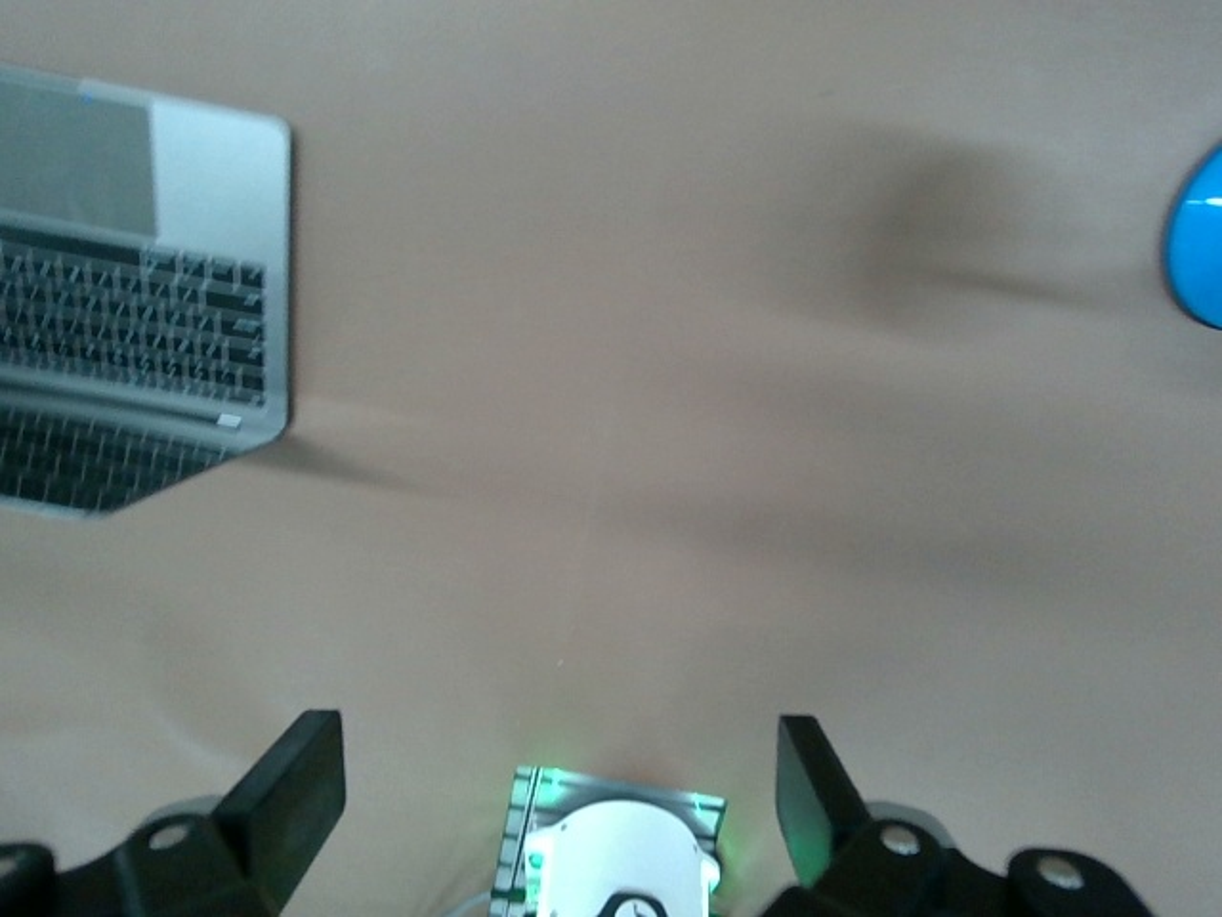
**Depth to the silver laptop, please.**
Approx. 19.1 inches.

